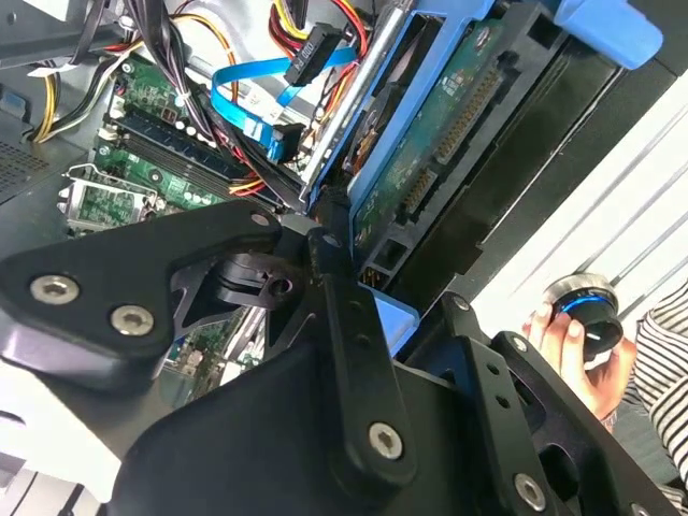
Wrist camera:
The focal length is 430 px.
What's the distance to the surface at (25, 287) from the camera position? 61 millimeters
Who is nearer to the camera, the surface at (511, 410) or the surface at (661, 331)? The surface at (511, 410)
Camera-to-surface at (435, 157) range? 111 millimeters
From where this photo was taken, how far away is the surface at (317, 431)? 67 millimeters
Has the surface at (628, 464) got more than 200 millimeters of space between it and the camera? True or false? False
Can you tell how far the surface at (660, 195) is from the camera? 372 millimeters
